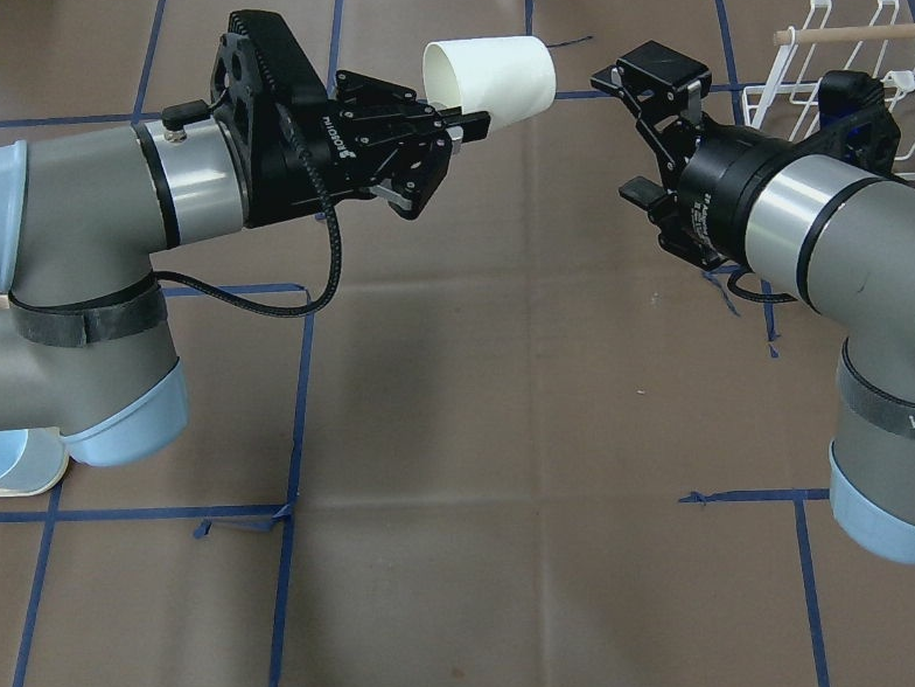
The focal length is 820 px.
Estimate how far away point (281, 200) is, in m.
0.501
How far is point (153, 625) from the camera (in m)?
0.760
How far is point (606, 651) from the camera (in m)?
0.725
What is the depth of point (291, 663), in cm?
73.9
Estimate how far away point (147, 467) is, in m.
0.822
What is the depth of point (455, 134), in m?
0.560
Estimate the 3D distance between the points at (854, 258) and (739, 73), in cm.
66.7
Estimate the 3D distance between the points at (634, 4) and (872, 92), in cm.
62.2
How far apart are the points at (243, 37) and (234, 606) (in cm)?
54.7
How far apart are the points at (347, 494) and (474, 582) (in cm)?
15.0
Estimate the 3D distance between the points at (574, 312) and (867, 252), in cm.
50.5
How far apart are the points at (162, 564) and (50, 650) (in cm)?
11.9
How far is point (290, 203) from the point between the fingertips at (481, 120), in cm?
16.3
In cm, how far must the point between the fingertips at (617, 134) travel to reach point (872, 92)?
17.9
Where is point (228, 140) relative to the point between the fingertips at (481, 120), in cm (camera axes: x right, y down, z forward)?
-14.4, 3.6, -11.6
